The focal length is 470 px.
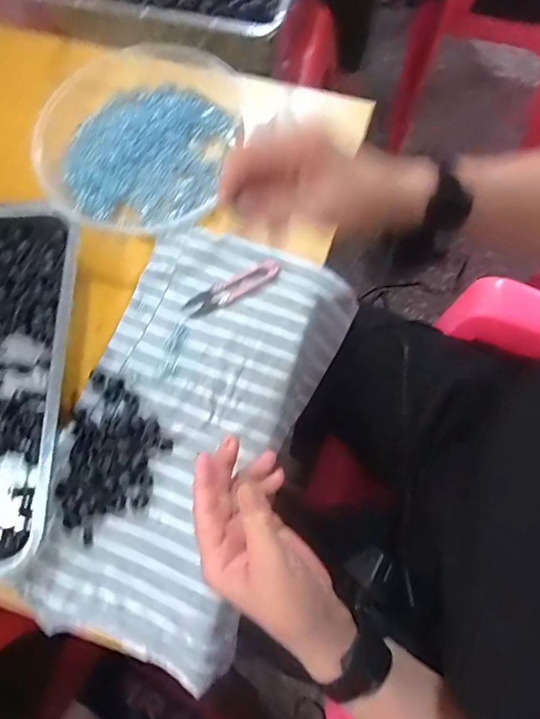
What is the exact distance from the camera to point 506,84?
3.682 ft

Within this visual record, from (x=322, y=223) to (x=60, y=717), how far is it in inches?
29.90

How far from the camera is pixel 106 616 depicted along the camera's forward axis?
40.6cm

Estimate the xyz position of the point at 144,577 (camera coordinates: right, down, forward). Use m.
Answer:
(-0.108, 0.189, 0.414)

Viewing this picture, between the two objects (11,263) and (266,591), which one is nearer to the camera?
(266,591)

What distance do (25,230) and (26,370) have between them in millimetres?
146

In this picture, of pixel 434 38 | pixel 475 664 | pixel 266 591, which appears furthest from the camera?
pixel 434 38

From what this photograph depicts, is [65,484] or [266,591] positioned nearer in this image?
[266,591]

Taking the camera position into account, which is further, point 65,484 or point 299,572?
point 65,484

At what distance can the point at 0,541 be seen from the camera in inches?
16.94

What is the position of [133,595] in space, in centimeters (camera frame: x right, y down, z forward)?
(-11.7, 20.3, 41.0)

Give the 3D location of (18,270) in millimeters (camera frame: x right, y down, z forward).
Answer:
(-257, -91, 485)

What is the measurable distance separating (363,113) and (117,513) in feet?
1.62

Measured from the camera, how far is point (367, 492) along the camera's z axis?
0.59 metres

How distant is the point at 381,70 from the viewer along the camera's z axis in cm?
130.2

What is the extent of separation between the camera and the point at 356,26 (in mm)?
1222

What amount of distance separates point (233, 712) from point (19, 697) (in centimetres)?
37.6

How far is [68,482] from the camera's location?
428 millimetres

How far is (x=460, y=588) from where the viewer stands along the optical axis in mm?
385

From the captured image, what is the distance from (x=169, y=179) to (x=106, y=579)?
395 mm

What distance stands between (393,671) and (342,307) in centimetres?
32.3

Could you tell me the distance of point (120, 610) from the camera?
1.335ft

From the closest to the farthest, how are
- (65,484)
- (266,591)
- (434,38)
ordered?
(266,591) < (65,484) < (434,38)
